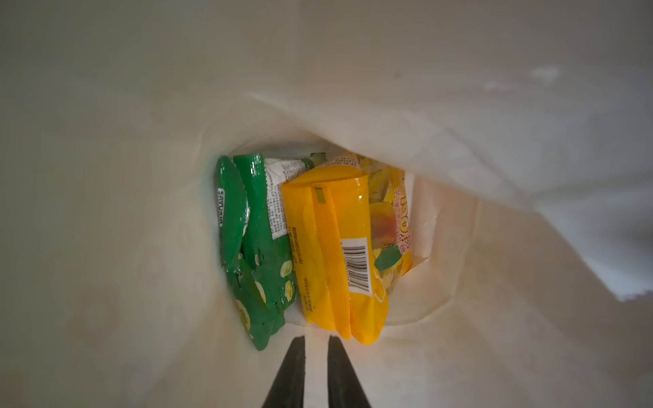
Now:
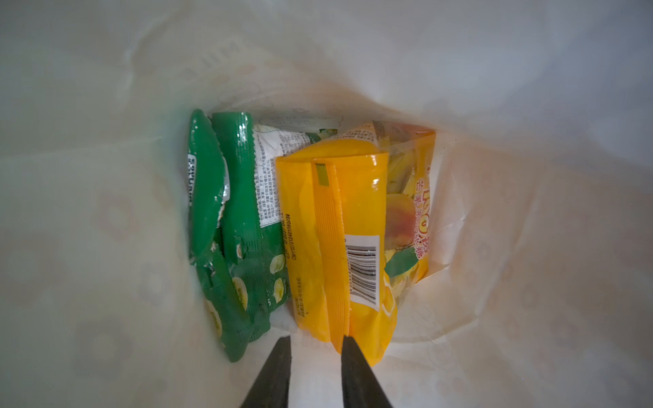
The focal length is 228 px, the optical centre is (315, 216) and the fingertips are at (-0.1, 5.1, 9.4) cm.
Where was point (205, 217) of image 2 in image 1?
[233, 234]
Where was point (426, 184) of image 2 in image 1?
[402, 191]
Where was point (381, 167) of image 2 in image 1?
[363, 186]
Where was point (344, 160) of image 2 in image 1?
[335, 183]
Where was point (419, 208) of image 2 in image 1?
[398, 212]
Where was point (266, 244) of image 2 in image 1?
[277, 252]
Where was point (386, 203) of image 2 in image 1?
[369, 212]
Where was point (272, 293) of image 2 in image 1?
[284, 293]
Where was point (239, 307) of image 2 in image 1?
[262, 304]
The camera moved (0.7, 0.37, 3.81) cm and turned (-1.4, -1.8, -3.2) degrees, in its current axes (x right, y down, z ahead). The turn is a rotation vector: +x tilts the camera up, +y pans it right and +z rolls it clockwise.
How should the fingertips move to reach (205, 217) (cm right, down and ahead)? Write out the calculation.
Same point in image 1: (233, 234)
Lens distortion: small
With the camera's turn undone = (233, 234) rotated by (1.4, 1.8, 3.2) degrees = (240, 224)
Disparity in x = 240 − 205 = 35 px
Pixels from centre = 240 − 315 = -75 px
Depth = (focal length × move right − pixels from centre × move ahead) / disparity = (228 × 0.7 − (-75) × 3.81) / 35 = (159.6 − (-285.75)) / 35 = 445.35 / 35 = 12.7 cm
Right of the camera = (x − centre x) × depth / focal length = (205 − 315) × 12.7 / 228 = -6.1 cm
Down from the camera = (y − centre y) × depth / focal length = (217 − 216) × 12.7 / 228 = 0.1 cm
From the fingertips = (right, down, depth) − fingertips = (-6.1, 0.1, 12.7) − (-0.1, 5.1, 9.4) = (-6.0, -5.0, 3.3) cm
Between the fingers? no
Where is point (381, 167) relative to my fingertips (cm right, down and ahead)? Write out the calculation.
Same point in image 1: (363, 186)
Lens distortion: small
With the camera's turn undone = (363, 186) rotated by (1.4, 1.8, 3.2) degrees = (372, 183)
Disparity in y = 183 − 167 = 16 px
Pixels from centre = 183 − 216 = -33 px
Depth = (focal length × move down − pixels from centre × move ahead) / disparity = (228 × 0.37 − (-33) × 3.81) / 16 = (84.36 − (-125.73)) / 16 = 210.09 / 16 = 13.1 cm
Right of the camera = (x − centre x) × depth / focal length = (381 − 315) × 13.1 / 228 = 3.8 cm
Down from the camera = (y − centre y) × depth / focal length = (167 − 216) × 13.1 / 228 = -2.8 cm
From the fingertips = (right, down, depth) − fingertips = (3.8, -2.8, 13.1) − (-0.1, 5.1, 9.4) = (3.9, -7.9, 3.7) cm
Between the fingers? no
